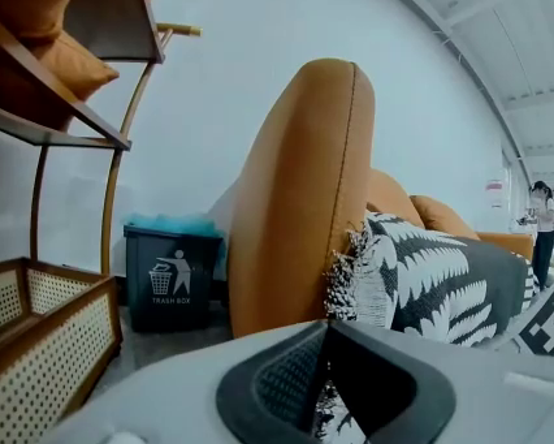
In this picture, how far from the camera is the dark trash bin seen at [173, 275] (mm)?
548mm
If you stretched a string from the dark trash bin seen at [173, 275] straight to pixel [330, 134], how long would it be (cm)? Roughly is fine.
57cm
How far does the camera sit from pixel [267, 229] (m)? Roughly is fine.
0.16m
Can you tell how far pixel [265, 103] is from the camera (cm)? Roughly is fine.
82cm
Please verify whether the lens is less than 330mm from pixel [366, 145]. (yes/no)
yes
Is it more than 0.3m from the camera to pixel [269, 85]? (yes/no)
yes
